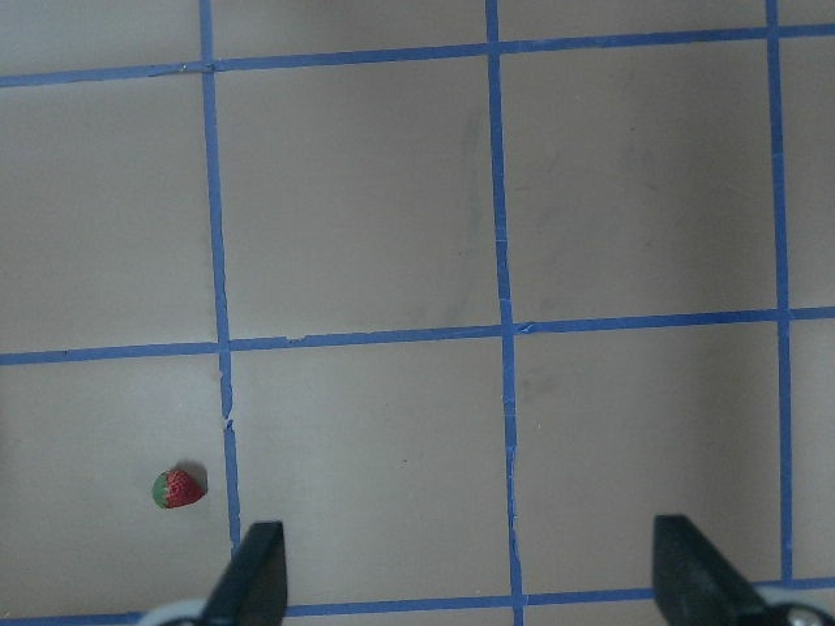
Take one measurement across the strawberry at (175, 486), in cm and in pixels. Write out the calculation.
Real size ~ 2.9 cm
Edge pixels: (171, 471), (182, 505)
Apparent size = sqrt((182 - 171)**2 + (505 - 471)**2) = 36 px
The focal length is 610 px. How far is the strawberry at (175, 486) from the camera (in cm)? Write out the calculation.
Depth = focal length * real size / apparent size = 610 * 2.9 / 36 = 49.1 cm
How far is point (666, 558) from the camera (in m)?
0.14
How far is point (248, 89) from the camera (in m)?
0.51
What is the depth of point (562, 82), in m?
0.51
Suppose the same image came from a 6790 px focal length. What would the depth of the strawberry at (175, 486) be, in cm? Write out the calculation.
Depth = focal length * real size / apparent size = 6790 * 2.9 / 36 = 547.0 cm
